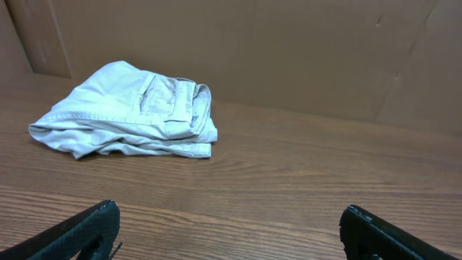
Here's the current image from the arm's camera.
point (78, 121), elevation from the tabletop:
4.0 centimeters.
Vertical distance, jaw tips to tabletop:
16.7 centimeters.
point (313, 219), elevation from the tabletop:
0.0 centimeters.
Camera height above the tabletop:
24.4 centimeters.
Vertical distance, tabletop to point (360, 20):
23.3 centimeters.
